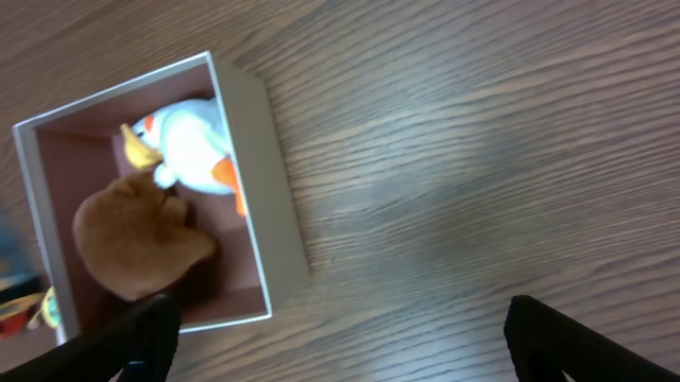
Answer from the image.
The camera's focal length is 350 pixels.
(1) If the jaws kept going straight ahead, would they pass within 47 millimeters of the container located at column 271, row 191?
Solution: no
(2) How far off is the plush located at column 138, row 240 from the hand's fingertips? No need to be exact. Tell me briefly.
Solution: About 252 millimeters from the plush located at column 138, row 240.
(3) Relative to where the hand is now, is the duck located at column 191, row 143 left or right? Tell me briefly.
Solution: My answer: left.
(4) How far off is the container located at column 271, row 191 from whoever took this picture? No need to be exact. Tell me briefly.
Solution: 281 millimeters from the camera.
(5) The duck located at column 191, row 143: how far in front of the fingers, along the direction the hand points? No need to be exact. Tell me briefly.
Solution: 182 millimeters ahead.
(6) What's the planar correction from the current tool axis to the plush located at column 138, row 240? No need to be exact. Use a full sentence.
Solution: The gripper should go 166 millimeters to the left and 86 millimeters down.
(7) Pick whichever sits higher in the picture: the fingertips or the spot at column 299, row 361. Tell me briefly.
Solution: The fingertips are higher in the picture.
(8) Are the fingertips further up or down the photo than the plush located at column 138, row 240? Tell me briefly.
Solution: The fingertips are further down in the photo.
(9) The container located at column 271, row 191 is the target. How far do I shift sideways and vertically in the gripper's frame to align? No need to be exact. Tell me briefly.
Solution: Shift 54 millimeters to the left and 47 millimeters down.
